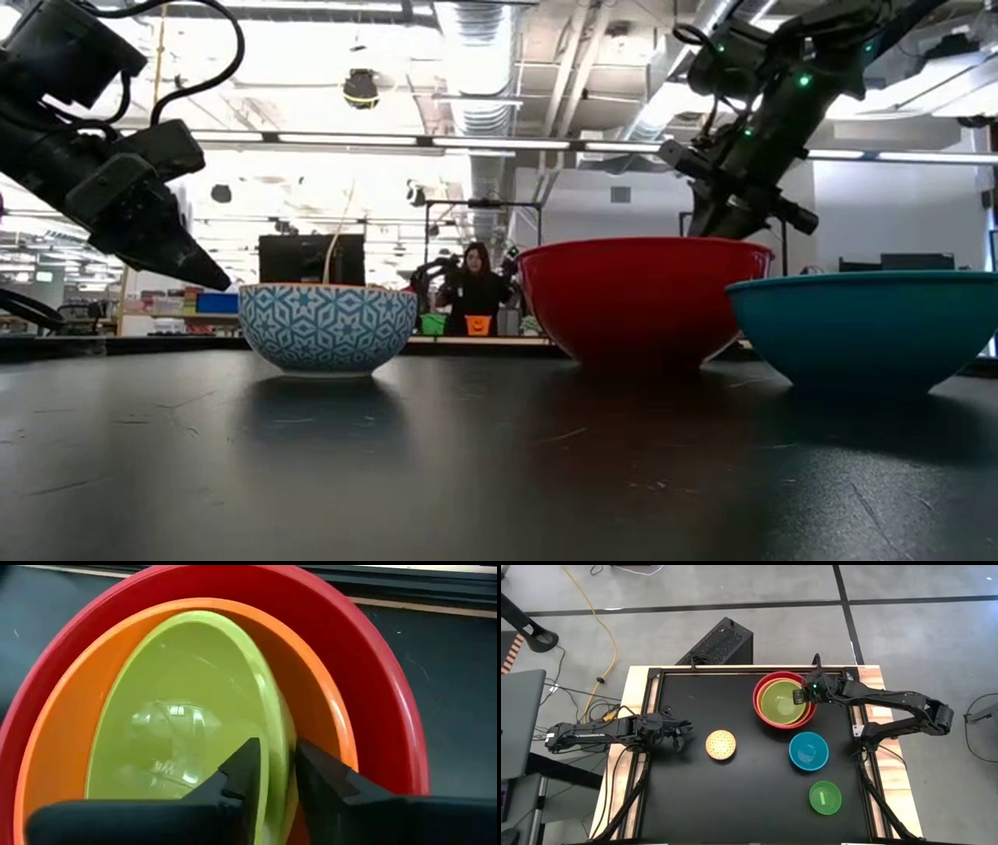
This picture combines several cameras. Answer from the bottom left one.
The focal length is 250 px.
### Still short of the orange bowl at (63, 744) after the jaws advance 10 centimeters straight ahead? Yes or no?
no

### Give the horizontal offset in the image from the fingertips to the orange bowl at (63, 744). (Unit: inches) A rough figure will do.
6 inches to the left

